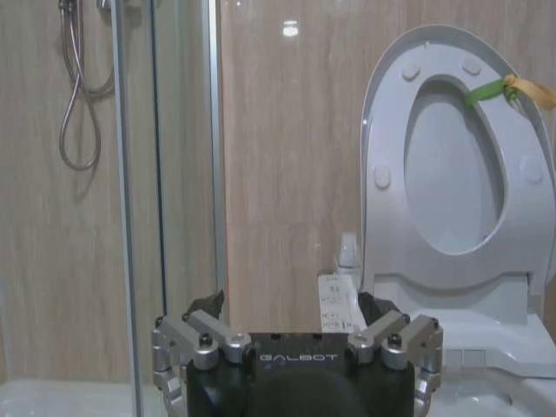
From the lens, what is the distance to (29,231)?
100.9 cm

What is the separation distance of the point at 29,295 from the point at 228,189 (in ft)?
2.598

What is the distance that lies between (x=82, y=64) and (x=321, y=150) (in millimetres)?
850

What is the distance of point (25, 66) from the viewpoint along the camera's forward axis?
975mm

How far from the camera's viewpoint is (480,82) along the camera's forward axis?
62.2cm

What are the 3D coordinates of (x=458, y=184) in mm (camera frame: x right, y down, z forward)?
(410, -47, 642)

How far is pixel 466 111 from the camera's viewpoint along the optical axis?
0.648 metres

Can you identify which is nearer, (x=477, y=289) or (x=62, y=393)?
(x=477, y=289)

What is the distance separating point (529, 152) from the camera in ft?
1.890

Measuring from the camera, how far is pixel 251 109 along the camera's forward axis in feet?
3.197

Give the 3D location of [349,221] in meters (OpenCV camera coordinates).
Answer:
(0.234, 0.023, 0.950)

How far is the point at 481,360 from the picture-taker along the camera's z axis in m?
0.567

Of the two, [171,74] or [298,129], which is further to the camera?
[298,129]

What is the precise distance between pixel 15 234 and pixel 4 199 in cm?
10.0

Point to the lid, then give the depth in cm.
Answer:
(452, 174), 64.7 cm

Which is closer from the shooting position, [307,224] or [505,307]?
[505,307]

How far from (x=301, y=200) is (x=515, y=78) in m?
0.601

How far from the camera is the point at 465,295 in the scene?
0.608 m
